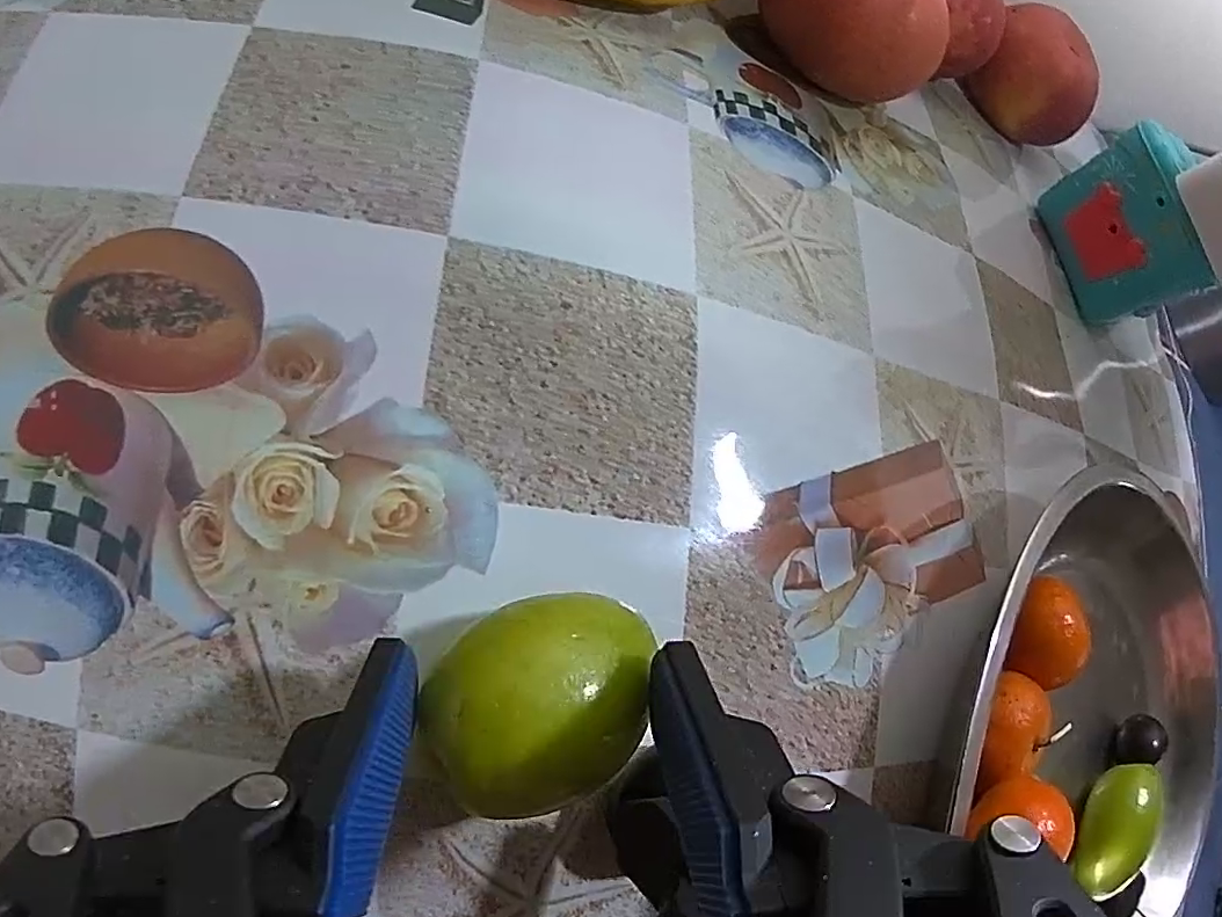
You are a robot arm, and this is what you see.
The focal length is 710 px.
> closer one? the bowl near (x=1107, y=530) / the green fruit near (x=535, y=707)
green fruit
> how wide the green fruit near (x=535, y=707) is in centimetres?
4.6
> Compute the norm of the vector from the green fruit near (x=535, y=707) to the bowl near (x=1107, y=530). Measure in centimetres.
24.4
